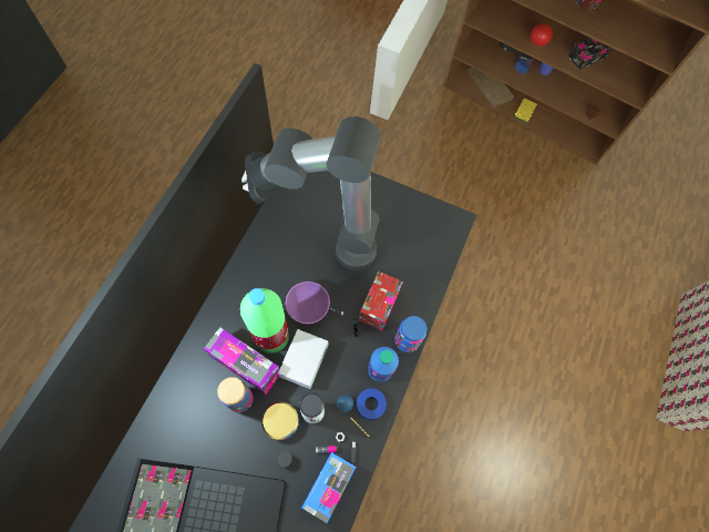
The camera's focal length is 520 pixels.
Question: Is the can located at (279, 420) less than 2.2 m from the camera?
Answer: Yes

Question: Tell me: the point at (11, 228) or the box located at (304, 359), which is nearer the camera?
Answer: The closer one is the box located at (304, 359).

Question: Depth check: which is nearer the camera, the point at (443, 309) or the point at (174, 411)?
Answer: Pretty sure it's the point at (174, 411).

Question: Which of these two is further from the camera: the point at (300, 184), the point at (379, 276)?
Answer: The point at (379, 276) is deeper.

Question: Are the camera and the point at (223, 350) separated by more than 1.8 m?
Answer: No

Question: Estimate how far from the lens the point at (265, 345) is. Roughly is fine.
Answer: Looks like 1.2 m.

